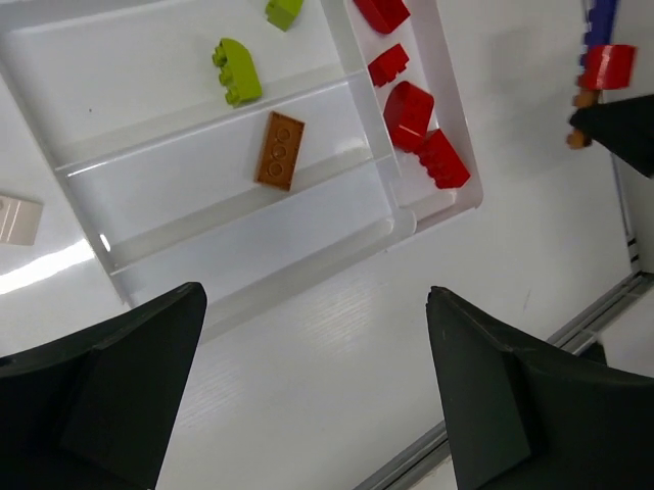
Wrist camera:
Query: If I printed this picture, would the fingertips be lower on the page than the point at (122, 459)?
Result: No.
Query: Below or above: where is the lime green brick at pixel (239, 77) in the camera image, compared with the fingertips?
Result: Above.
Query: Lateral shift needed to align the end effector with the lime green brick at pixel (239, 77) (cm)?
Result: 6.5 left
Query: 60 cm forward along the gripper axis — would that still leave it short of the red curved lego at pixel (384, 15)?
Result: No.
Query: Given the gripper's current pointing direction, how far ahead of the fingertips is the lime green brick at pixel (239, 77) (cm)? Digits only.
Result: 22.1
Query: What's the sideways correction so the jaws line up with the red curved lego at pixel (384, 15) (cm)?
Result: 5.8 right
